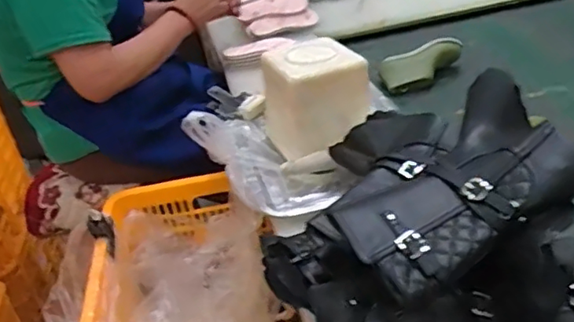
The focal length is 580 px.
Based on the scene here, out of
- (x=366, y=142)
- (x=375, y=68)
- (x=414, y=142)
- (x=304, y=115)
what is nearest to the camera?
(x=414, y=142)

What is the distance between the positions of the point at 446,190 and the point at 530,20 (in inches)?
40.92

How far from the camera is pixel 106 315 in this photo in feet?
3.143

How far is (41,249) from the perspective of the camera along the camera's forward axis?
1620mm

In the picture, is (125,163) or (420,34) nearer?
(125,163)

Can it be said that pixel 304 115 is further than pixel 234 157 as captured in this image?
No

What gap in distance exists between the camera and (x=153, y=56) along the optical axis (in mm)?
1123

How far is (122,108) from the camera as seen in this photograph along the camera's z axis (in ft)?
3.716

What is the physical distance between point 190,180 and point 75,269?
287 mm

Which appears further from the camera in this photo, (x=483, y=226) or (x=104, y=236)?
(x=104, y=236)

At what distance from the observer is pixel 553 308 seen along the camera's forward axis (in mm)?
519

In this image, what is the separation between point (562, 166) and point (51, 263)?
4.969 ft

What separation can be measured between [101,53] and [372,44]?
2.283 ft

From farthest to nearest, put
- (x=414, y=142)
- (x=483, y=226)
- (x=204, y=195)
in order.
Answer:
(x=204, y=195) → (x=414, y=142) → (x=483, y=226)

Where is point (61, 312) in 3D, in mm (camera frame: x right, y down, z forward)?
(-436, 293, 1106)

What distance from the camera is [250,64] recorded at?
52.50 inches

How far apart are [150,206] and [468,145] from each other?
72.8 centimetres

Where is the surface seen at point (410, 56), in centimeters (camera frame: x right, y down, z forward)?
(26.7, -22.8, 126.6)

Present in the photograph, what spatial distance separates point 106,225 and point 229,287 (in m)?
0.248

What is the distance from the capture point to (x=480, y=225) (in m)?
0.513

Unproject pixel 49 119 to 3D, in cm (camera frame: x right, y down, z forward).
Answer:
(-51.6, -9.0, 123.4)

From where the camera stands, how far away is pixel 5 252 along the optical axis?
144.4 centimetres

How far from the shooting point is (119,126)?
3.795 feet
